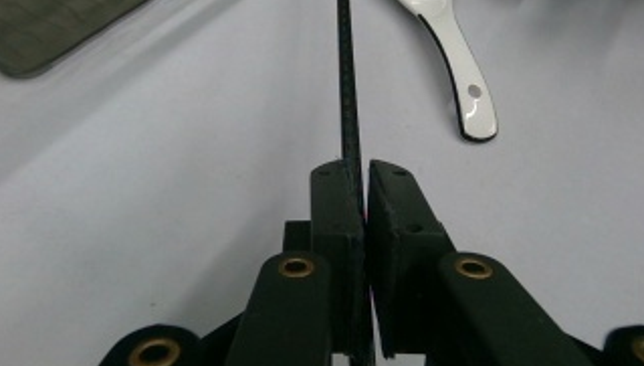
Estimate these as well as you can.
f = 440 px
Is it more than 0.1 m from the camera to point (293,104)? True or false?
true
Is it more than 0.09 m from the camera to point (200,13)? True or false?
true
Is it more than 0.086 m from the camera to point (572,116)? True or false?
true
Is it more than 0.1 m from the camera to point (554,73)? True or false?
true
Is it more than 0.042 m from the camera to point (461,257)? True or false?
true
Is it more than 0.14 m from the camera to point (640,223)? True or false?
true
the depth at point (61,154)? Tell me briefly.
The camera sees point (61,154) at a depth of 0.154 m.
